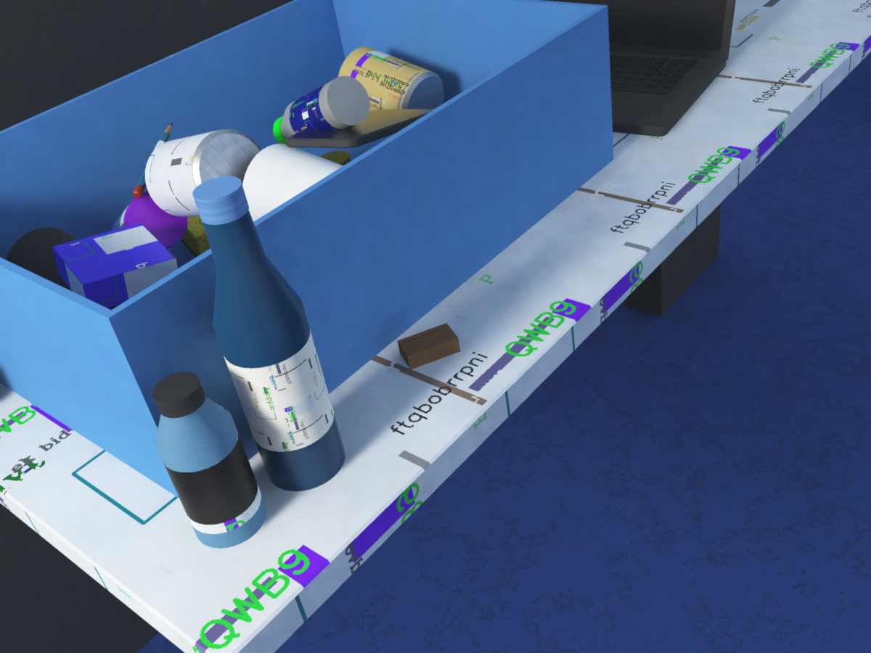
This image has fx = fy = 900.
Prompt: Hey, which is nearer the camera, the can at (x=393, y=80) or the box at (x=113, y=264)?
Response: box

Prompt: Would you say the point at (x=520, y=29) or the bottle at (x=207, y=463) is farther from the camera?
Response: point at (x=520, y=29)

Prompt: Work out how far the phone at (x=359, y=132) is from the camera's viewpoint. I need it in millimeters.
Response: 791

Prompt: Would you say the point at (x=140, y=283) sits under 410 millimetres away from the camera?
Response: no

